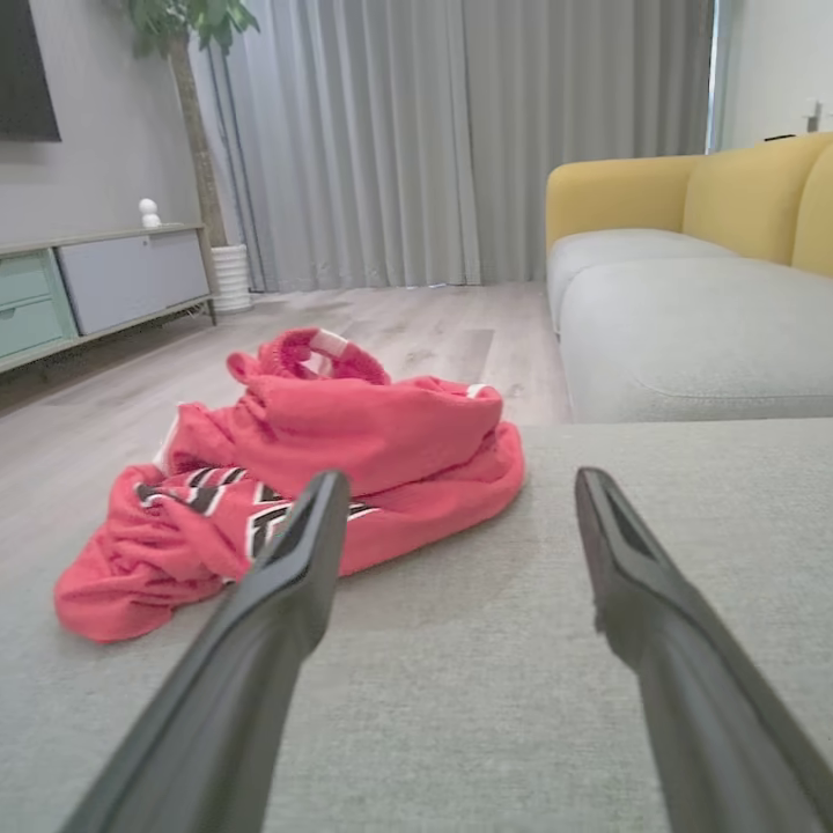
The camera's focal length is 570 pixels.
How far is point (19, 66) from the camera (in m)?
2.039
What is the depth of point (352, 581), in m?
0.289
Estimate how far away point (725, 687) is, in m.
0.064
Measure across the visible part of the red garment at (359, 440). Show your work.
Real size ~ 22.0 cm
Edges: (108, 514), (501, 399)
Size in pixels = sqrt((501 - 108)**2 + (514 - 399)**2) = 409 px
